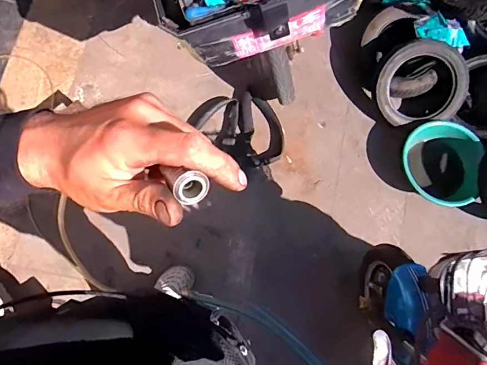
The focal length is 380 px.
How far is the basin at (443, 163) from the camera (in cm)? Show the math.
Opposite edges: (443, 120), (443, 206)
Real size ≈ 35.0 cm
Size in the image = 206 - 120 = 86 px
Depth = focal length × real size / size in the image = 380 × 35.0 / 86 = 154.7 cm
